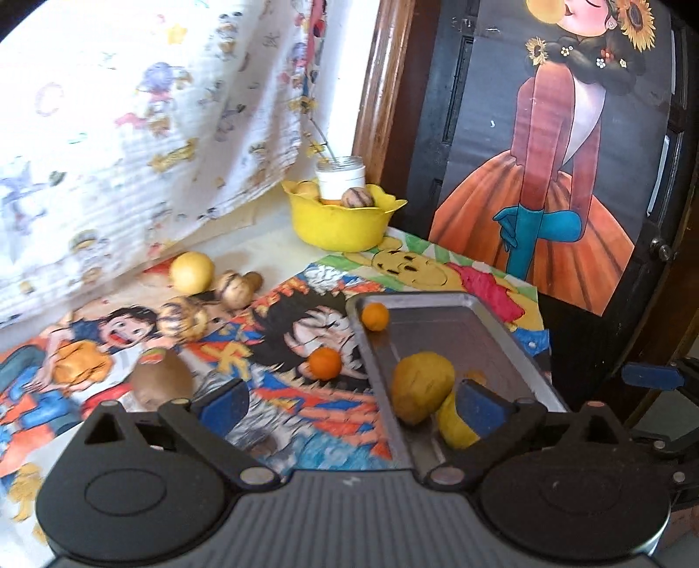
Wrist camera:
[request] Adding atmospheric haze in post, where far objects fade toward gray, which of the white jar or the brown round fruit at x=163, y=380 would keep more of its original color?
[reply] The brown round fruit
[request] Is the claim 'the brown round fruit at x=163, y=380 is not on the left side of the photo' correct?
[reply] No
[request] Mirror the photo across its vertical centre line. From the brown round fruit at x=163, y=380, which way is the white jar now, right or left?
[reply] Left
